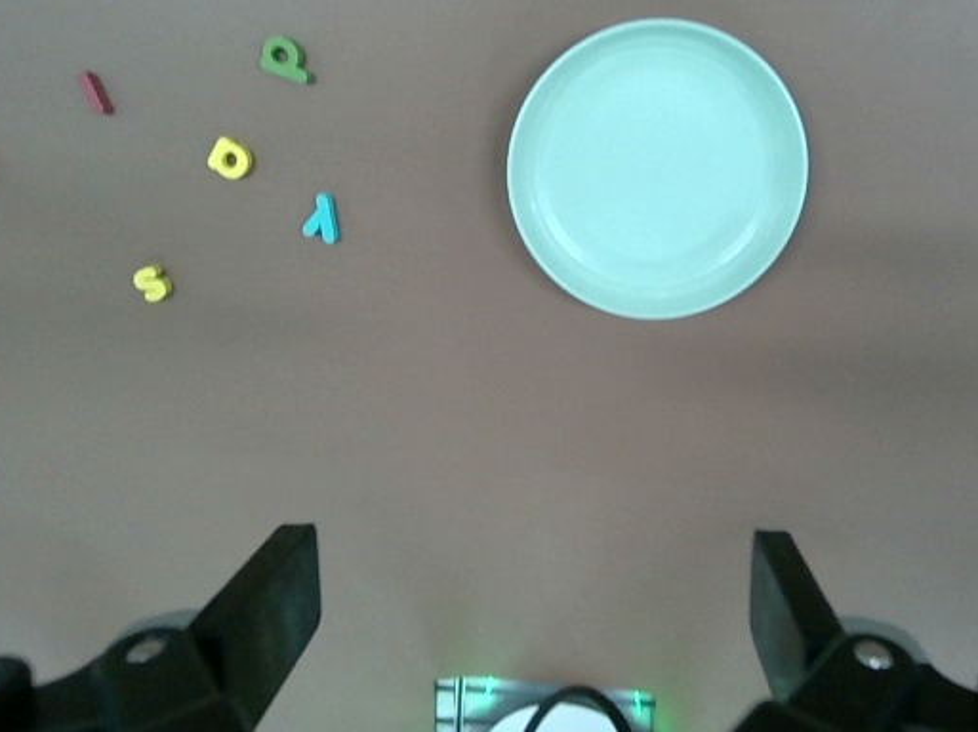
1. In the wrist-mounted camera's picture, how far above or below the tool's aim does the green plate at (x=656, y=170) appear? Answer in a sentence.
The gripper-frame vertical offset from the gripper line to the green plate at (x=656, y=170) comes out to 9.3 centimeters up.
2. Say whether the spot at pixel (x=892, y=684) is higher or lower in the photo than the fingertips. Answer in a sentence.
The spot at pixel (x=892, y=684) is lower in the photo.
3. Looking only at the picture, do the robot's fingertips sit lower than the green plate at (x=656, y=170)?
Yes.
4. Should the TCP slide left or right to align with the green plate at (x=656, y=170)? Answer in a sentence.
To line up with the green plate at (x=656, y=170), the gripper must shift right.
